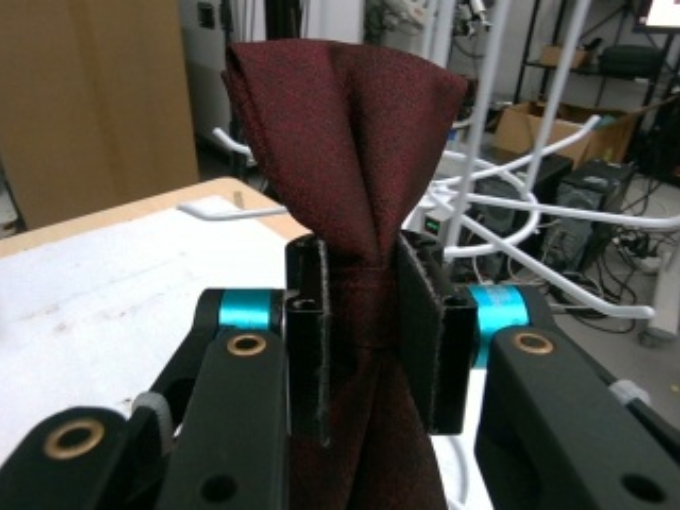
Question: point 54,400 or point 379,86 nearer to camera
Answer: point 379,86

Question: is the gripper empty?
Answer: no, it's got a piece of dark red fabric between its jaws.

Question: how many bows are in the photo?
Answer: there's one bow.

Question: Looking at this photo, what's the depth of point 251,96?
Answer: 9.6 cm

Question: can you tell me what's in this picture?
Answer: a black two-fingered gripper is holding a dark red fabric bow by its middle, with a white-topped table, a white metal rack and a cluttered room behind it.

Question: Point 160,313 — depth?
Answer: 44.6 cm

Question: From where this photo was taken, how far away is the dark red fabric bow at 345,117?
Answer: 9.7 cm

